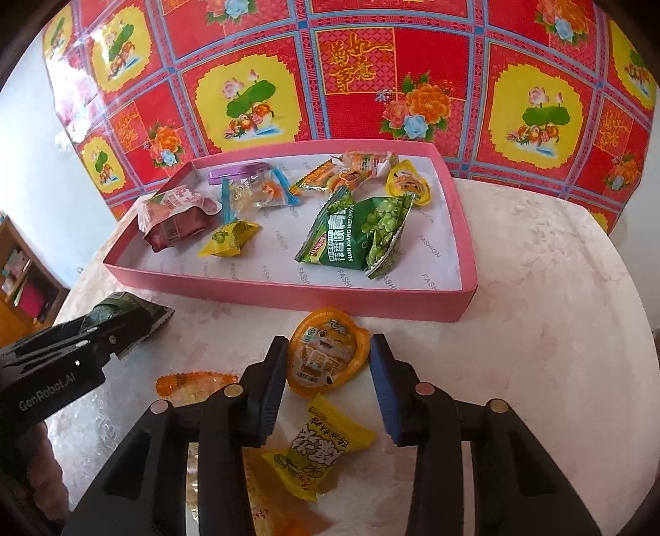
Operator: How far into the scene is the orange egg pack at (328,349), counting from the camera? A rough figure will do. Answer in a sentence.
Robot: From the lens, the orange egg pack at (328,349) is about 4 in away.
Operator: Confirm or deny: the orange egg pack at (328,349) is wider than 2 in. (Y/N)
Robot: N.
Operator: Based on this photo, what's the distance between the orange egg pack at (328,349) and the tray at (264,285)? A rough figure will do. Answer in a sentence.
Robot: The tray at (264,285) lies at a distance from the orange egg pack at (328,349) of about 2 in.
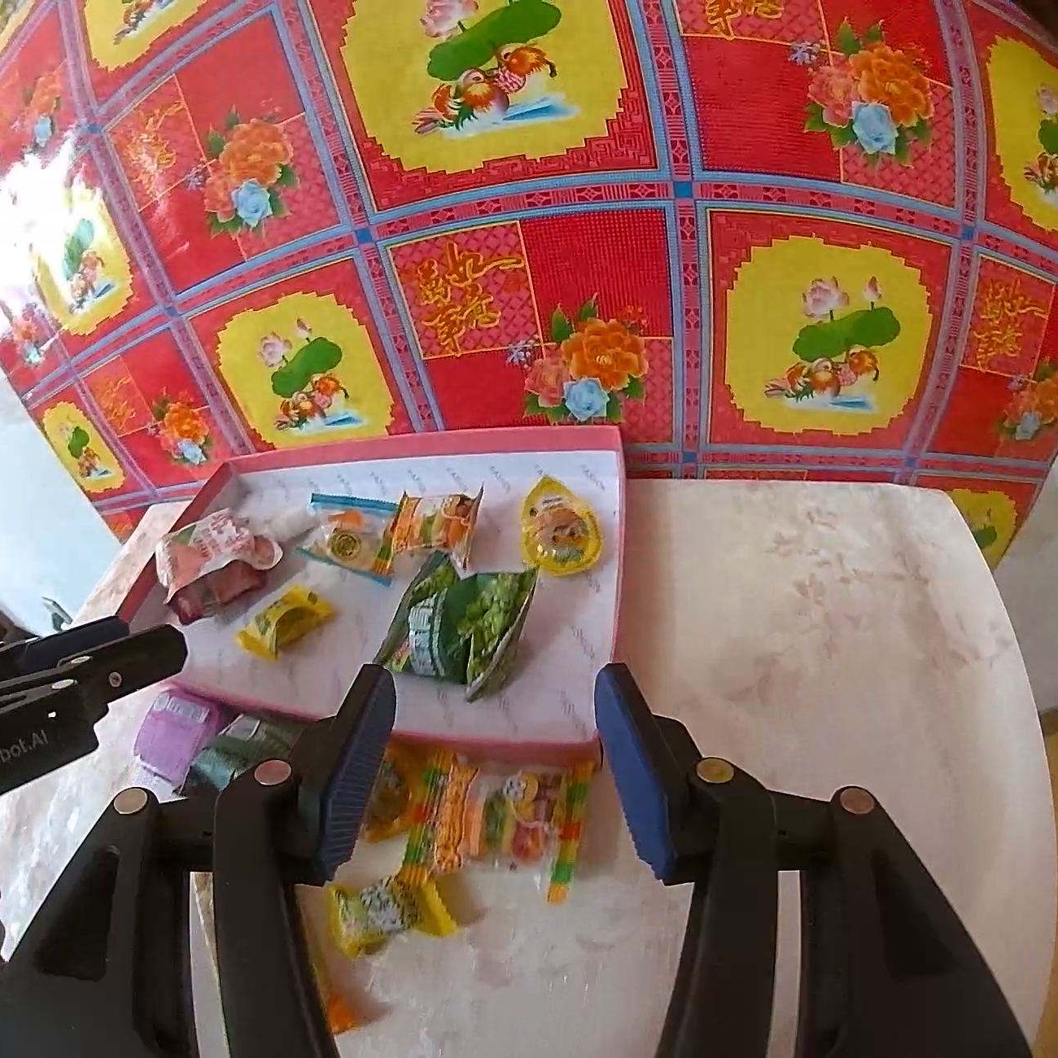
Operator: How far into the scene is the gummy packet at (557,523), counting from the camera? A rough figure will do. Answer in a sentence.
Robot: From the lens, the gummy packet at (557,523) is about 9 in away.
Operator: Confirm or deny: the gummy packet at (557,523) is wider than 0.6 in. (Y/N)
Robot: Y.
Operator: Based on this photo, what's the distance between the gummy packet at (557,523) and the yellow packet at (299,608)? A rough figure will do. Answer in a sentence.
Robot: The yellow packet at (299,608) lies at a distance from the gummy packet at (557,523) of about 5 in.
